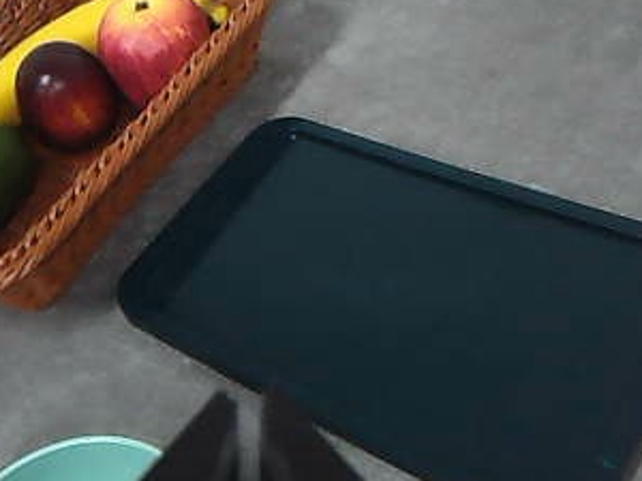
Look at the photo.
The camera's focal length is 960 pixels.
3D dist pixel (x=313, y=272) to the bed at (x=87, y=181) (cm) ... Not found.
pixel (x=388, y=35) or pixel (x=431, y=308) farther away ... pixel (x=388, y=35)
